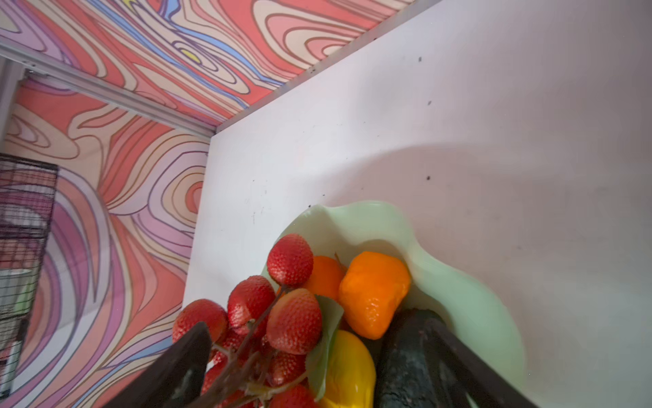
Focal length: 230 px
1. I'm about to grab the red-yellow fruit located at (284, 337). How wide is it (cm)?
3.4 centimetres
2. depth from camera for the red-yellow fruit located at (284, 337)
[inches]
5.4 inches
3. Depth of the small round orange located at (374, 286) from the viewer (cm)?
15.7 centimetres
